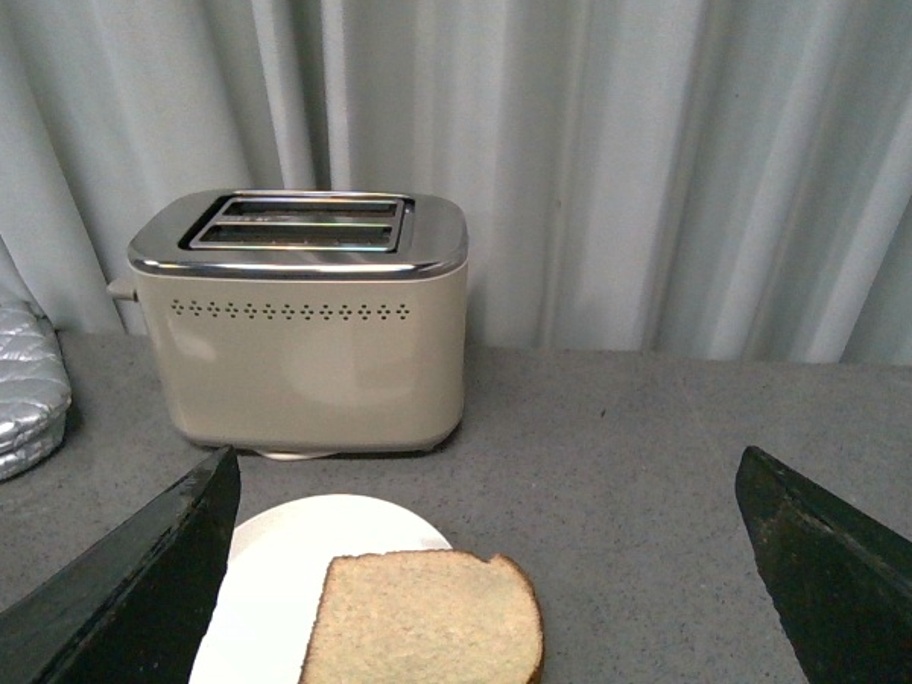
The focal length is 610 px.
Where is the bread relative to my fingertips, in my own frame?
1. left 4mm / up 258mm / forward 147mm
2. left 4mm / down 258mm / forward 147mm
2
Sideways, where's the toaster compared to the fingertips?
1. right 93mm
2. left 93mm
2
